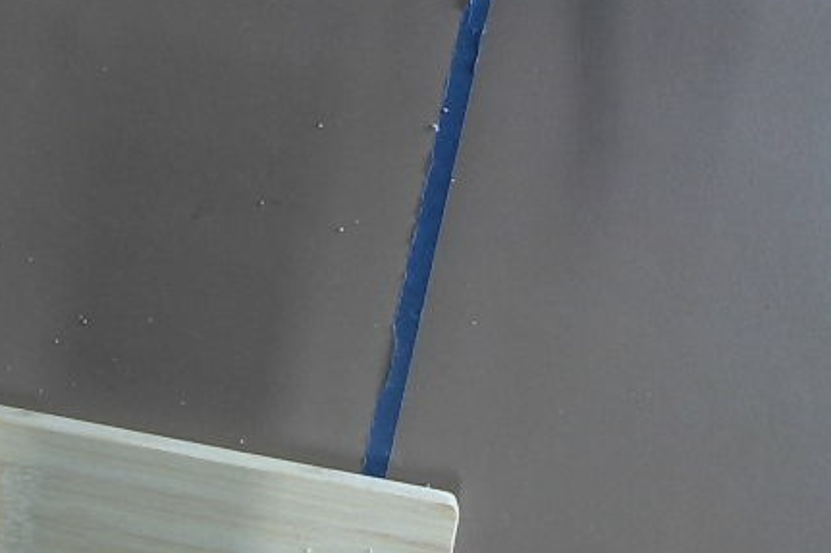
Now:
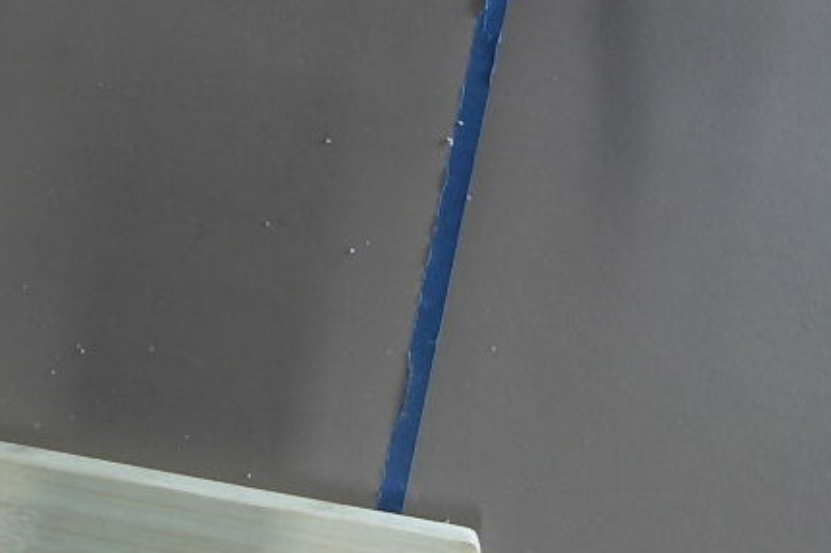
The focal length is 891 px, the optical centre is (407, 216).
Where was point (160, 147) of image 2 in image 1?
[162, 129]
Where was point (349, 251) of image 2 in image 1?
[339, 230]
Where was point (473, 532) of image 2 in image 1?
[452, 496]
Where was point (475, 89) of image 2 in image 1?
[460, 79]
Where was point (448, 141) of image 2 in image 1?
[433, 127]
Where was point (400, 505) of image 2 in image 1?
[383, 470]
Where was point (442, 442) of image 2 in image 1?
[424, 411]
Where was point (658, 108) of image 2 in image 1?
[631, 99]
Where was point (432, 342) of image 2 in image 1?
[416, 316]
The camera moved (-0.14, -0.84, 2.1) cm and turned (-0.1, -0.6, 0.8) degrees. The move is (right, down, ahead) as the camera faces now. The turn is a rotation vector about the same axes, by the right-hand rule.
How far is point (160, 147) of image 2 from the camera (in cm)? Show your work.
Match in image 1: (162, 129)
Lens distortion: small
Corrected for the turn = (162, 129) rotated by (0.1, 0.6, -0.8) degrees = (171, 131)
Shift in y = 131 − 147 = -16 px
Pixels from centre = 131 − 216 = -85 px
Depth = (focal length × move down − pixels from centre × move ahead) / shift = (891 × (-0.84) − (-85) × 2.1) / (-16) = (-748.44 − (-178.5)) / (-16) = -569.94 / (-16) = 35.6 cm
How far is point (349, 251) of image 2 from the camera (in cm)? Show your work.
Match in image 1: (339, 230)
Lens distortion: small
Corrected for the turn = (339, 230) rotated by (0.1, 0.6, -0.8) degrees = (349, 229)
Shift in y = 229 − 251 = -22 px
Pixels from centre = 229 − 216 = 13 px
Depth = (focal length × move down − pixels from centre × move ahead) / shift = (891 × (-0.84) − 13 × 2.1) / (-22) = (-748.44 − 27.3) / (-22) = -775.74 / (-22) = 35.3 cm
